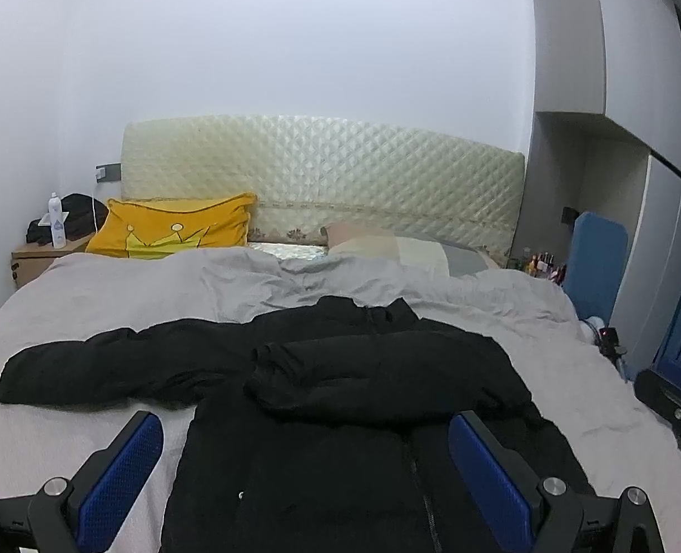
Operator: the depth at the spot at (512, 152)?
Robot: 136 centimeters
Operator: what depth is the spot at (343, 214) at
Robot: 139 centimeters
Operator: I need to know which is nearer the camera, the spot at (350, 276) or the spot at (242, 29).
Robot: the spot at (350, 276)
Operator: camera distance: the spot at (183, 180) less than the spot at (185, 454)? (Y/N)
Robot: N
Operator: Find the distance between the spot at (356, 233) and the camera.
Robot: 125 centimeters
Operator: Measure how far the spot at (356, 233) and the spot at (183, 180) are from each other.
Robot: 74 centimeters
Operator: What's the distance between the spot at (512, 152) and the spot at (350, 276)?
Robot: 105 centimeters
